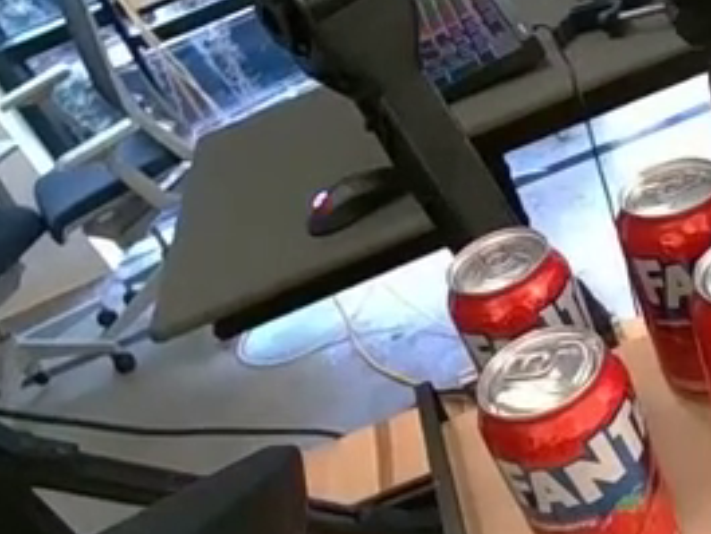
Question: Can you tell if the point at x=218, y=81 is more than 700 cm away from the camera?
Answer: No.

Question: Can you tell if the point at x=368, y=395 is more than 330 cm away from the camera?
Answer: No.

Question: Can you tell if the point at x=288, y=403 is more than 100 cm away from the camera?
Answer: Yes.

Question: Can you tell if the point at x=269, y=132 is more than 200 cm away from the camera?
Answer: No.

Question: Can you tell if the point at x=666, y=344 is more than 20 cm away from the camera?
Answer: Yes.

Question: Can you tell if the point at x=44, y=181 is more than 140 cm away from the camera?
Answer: Yes.

